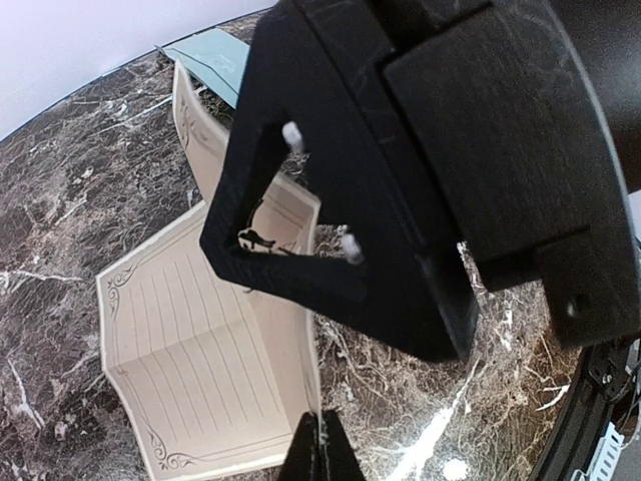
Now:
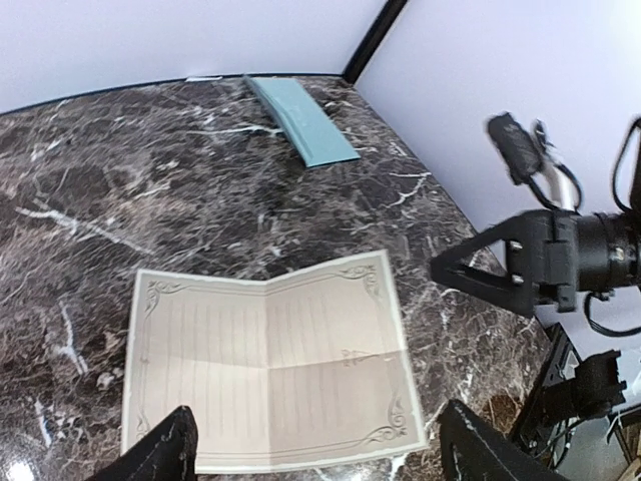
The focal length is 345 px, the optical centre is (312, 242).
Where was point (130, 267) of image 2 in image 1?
[60, 302]
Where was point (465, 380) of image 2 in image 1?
[503, 320]
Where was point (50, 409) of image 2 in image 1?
[24, 469]
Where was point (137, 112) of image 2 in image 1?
[50, 134]
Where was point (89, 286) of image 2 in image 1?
[28, 335]
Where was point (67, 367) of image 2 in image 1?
[27, 424]
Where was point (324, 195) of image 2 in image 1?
hidden
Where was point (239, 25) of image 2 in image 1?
[130, 0]
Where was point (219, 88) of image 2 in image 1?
[132, 71]
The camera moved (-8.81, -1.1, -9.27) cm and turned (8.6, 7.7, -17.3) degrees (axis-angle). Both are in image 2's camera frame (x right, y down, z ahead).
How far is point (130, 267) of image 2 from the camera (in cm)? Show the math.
Match in image 1: (60, 302)
Lens distortion: too large to triangulate
Depth ~ 29.9 cm
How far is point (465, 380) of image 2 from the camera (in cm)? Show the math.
Match in image 1: (503, 320)
Lens distortion: too large to triangulate
Depth ~ 39.2 cm
